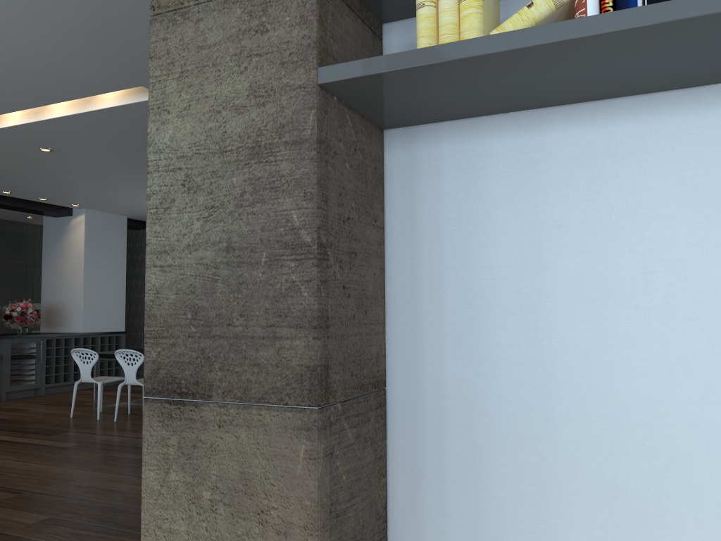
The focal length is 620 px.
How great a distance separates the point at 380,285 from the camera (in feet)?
5.73

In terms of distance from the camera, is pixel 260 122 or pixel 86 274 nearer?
pixel 260 122

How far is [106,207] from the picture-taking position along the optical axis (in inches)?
406

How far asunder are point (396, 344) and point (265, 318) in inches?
17.7

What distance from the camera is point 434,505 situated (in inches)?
66.1

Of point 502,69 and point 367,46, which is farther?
point 367,46

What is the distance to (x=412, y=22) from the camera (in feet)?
5.88

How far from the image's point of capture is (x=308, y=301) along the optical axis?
1.41 metres

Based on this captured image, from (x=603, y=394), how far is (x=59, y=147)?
656 centimetres

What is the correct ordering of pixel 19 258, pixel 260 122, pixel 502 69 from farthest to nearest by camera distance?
pixel 19 258, pixel 260 122, pixel 502 69

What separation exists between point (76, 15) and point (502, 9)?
3.01 meters

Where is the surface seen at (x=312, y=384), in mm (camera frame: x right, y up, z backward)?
(-108, -256, -1399)

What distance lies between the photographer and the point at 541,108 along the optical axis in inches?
64.1

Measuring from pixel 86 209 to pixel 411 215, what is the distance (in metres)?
9.91

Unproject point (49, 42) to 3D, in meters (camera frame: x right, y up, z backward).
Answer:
(-2.03, 1.49, -4.09)

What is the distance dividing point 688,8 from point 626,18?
10 cm

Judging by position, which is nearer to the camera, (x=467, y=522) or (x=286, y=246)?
(x=286, y=246)

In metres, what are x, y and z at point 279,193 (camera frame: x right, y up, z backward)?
(-0.19, 0.18, -1.46)

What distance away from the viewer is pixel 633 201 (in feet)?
5.00

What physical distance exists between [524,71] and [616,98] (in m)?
0.32

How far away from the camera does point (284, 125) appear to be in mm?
1470

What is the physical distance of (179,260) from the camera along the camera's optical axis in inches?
62.0

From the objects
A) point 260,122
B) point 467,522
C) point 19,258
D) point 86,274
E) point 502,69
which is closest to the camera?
point 502,69
